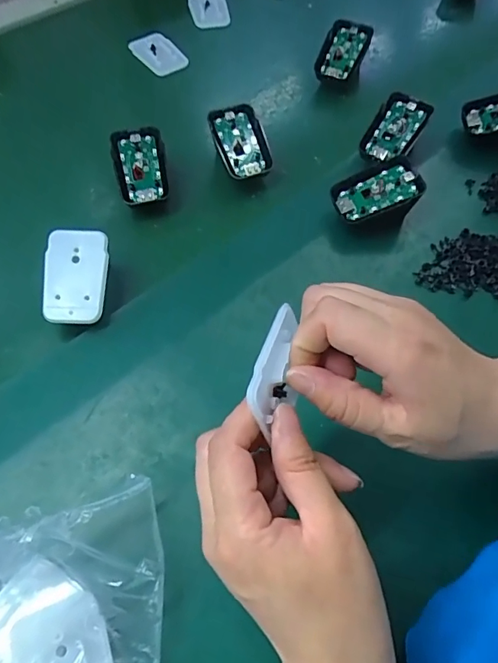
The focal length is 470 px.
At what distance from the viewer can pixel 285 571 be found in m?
0.174

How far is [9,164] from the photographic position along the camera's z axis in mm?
709

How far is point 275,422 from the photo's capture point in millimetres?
209

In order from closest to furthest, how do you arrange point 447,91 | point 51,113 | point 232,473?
point 232,473 → point 51,113 → point 447,91

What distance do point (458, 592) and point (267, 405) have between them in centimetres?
12.9

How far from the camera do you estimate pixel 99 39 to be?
1.962 feet

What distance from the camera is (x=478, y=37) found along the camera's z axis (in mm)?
662

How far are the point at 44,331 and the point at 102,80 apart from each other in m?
0.459

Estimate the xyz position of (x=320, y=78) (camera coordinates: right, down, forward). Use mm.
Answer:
(73, -261, 481)

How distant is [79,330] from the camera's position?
0.346 meters

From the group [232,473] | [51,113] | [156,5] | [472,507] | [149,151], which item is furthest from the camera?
[51,113]

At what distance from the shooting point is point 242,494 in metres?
0.187

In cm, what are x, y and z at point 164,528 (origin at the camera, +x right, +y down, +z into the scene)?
(-5.2, 12.2, 28.7)

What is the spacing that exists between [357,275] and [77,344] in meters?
0.226

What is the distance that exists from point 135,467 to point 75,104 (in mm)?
578

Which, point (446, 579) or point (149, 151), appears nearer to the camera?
point (446, 579)

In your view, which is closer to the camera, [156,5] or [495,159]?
[495,159]

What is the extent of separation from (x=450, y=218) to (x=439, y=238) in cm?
2.6

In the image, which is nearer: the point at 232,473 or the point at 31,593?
the point at 232,473

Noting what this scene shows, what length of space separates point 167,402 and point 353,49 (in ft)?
1.346

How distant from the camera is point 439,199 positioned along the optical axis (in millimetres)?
411

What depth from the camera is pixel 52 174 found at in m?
0.740

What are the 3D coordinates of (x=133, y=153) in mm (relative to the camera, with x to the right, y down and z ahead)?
(-100, -154, 403)
